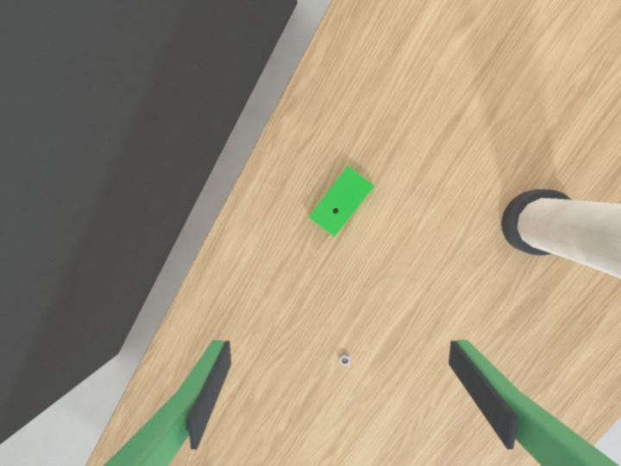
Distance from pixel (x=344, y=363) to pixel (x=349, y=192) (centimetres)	26.5
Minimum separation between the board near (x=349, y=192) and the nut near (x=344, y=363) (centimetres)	18.7
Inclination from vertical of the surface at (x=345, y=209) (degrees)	90
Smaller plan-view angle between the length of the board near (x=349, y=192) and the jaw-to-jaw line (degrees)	53
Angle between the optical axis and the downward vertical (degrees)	10
